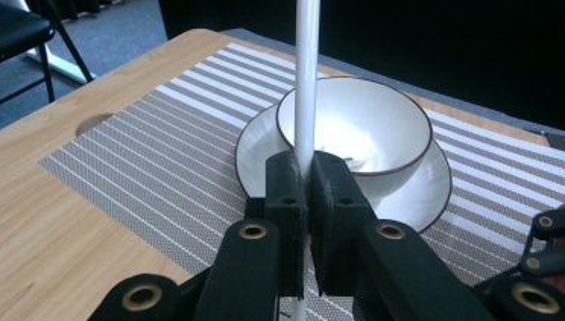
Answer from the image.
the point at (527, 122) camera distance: 114 centimetres
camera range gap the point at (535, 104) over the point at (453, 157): 76 centimetres
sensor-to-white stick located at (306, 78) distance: 9 centimetres
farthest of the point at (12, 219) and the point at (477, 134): the point at (477, 134)
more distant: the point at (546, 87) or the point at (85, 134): the point at (546, 87)
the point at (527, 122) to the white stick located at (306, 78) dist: 134 centimetres
